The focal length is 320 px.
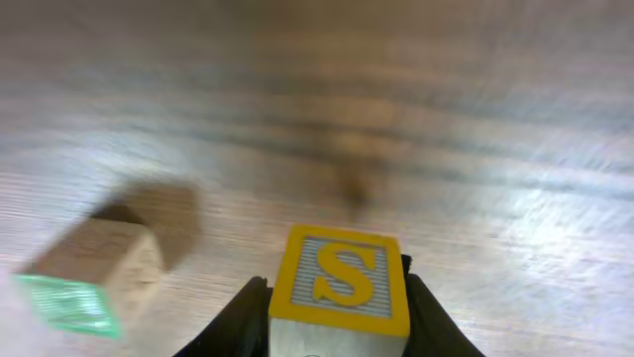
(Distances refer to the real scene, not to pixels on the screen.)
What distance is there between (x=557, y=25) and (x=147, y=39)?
10.5cm

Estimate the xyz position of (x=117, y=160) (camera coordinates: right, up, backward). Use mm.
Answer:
(-70, 6, -113)

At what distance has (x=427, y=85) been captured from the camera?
86 millimetres

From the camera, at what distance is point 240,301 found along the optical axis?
7.7cm

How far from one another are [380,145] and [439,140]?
0.66 inches

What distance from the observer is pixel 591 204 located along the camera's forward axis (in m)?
0.096

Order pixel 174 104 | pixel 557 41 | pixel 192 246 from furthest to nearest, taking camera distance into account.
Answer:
1. pixel 192 246
2. pixel 174 104
3. pixel 557 41

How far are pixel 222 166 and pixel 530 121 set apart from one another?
0.093m

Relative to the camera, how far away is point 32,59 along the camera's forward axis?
3.86 inches

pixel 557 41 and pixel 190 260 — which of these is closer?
pixel 557 41

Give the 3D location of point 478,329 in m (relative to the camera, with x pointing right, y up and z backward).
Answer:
(0.069, -0.063, -0.133)

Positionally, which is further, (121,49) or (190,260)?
(190,260)

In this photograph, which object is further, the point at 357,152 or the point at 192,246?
the point at 192,246

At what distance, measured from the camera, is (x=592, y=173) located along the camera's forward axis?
0.299ft

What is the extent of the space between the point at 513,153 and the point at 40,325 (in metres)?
0.251

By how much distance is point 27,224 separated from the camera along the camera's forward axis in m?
0.139

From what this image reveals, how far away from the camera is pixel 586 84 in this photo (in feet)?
0.262

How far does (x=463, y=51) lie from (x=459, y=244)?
6.4cm

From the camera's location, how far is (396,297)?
0.074m

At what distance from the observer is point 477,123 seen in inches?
3.49

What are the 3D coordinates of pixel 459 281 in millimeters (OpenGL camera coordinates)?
(54, -39, -120)

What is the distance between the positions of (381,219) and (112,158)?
3.82 inches

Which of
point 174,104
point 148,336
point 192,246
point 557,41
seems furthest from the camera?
point 148,336
